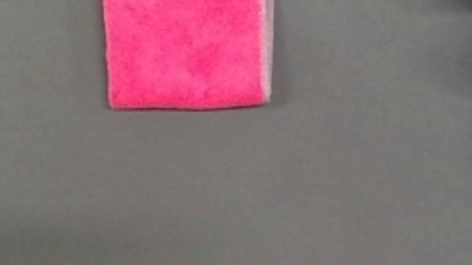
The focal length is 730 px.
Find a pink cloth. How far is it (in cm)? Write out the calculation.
Pixel: (185, 0)
Opposite edges: (104, 23), (270, 23)
Size in pixels = 270 - 104 = 166 px
Physical size ≈ 12.1 cm
Distance = focal length × physical size / size in pixels = 730 × 12.1 / 166 = 53.2 cm
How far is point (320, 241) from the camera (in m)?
0.574
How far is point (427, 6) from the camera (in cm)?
53.9
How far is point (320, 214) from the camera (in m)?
0.570
